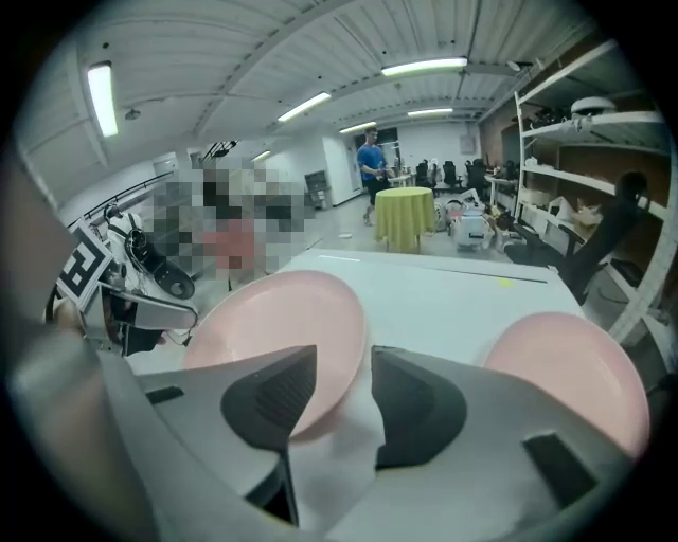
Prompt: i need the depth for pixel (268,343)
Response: 209 millimetres

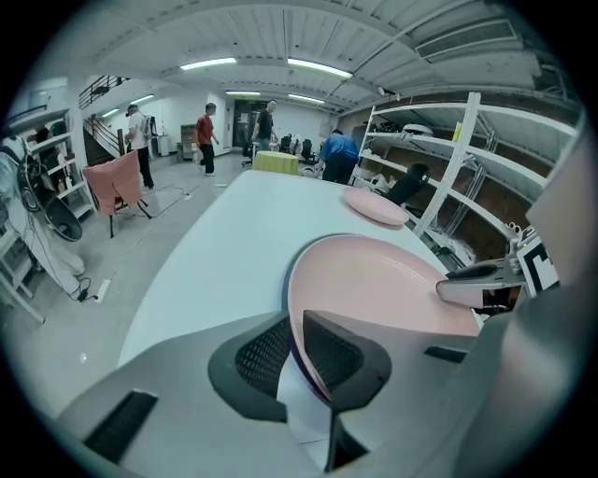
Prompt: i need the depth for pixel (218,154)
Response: 4813 millimetres

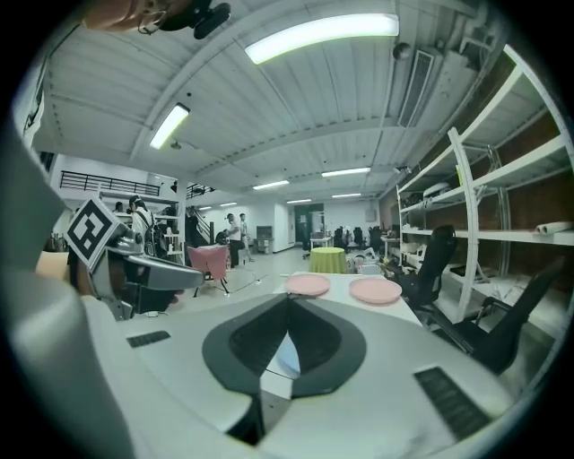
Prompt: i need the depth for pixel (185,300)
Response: 1687 millimetres

